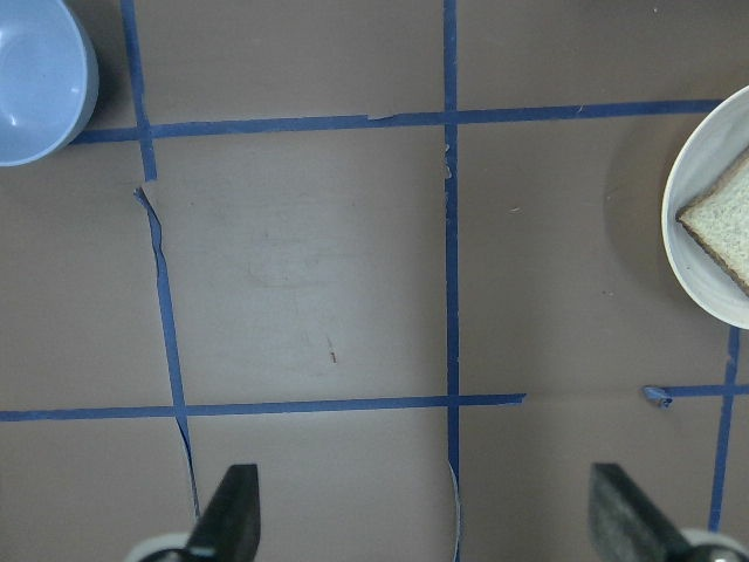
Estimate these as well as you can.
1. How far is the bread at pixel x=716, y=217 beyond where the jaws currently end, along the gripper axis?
Around 27.1 cm.
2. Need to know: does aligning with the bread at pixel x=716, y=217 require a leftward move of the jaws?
No.
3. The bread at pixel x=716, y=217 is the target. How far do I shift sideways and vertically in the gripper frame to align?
24.8 cm to the right and 7.9 cm up.
